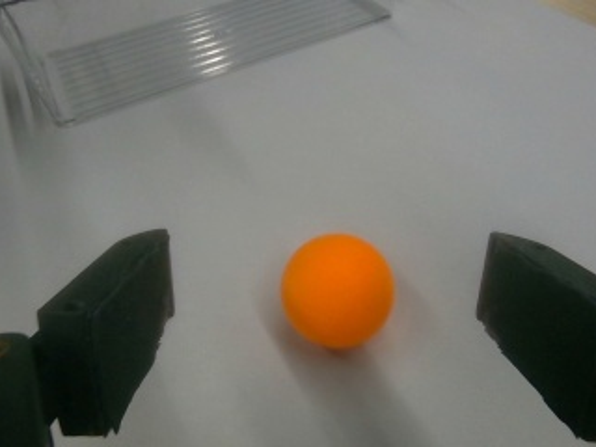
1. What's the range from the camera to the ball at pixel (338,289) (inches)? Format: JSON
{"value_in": 5.1}
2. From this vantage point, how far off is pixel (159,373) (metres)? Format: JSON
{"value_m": 0.152}
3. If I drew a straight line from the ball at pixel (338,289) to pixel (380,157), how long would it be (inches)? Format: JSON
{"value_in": 4.3}
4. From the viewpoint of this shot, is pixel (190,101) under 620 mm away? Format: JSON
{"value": true}
